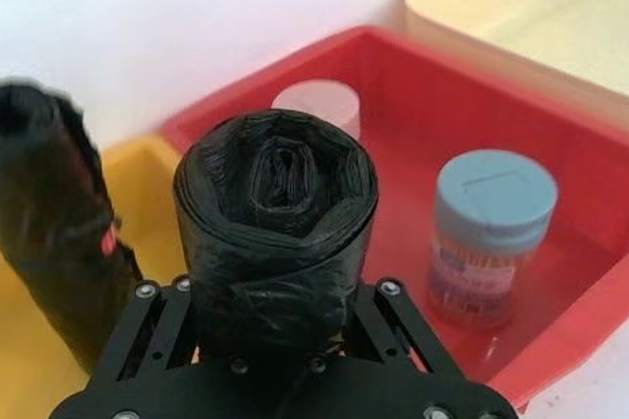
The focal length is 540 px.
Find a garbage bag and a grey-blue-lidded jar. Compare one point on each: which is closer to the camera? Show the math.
Garbage bag: pixel (23, 153), depth ≈ 17.7 cm
Grey-blue-lidded jar: pixel (496, 200), depth ≈ 23.4 cm
Comparison: 17.7 < 23.4
Closer to the camera: garbage bag
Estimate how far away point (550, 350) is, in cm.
19.5
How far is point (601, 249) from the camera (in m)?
0.302
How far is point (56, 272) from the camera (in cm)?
21.3
